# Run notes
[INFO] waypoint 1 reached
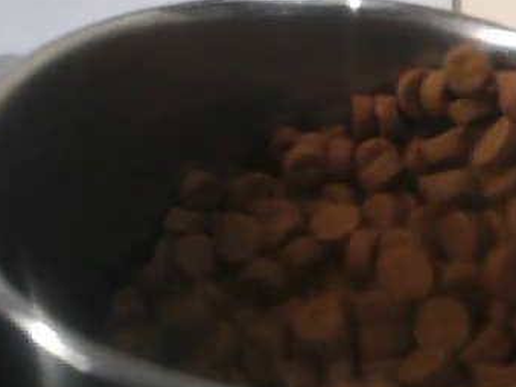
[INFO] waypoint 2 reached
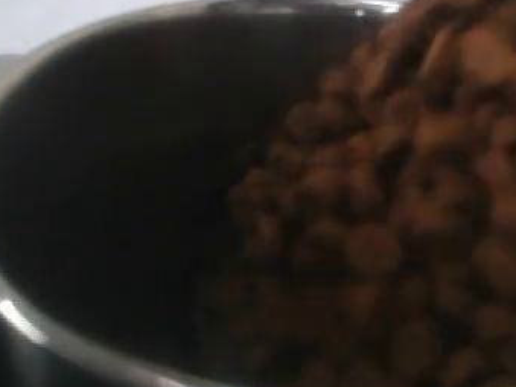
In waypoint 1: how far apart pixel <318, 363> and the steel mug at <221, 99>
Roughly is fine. 0.06 metres.
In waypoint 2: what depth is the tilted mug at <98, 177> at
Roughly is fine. 0.13 metres.
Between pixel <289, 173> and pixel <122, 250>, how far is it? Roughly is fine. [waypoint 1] 0.03 metres.
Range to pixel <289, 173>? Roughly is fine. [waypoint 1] 0.13 metres.
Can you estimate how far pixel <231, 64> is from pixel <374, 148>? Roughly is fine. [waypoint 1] 0.03 metres.
